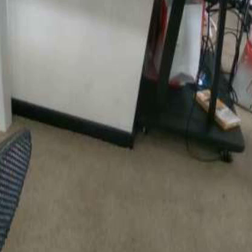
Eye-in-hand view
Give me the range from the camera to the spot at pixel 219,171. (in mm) Close to 1045 millimeters.
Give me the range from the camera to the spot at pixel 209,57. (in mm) Close to 1443 millimeters.
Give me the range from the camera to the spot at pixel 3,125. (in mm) Close to 954 millimeters.
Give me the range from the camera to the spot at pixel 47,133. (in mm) Close to 995 millimeters.
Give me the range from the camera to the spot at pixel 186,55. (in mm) Close to 1091 millimeters.
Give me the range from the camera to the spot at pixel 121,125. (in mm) Close to 1000 millimeters.
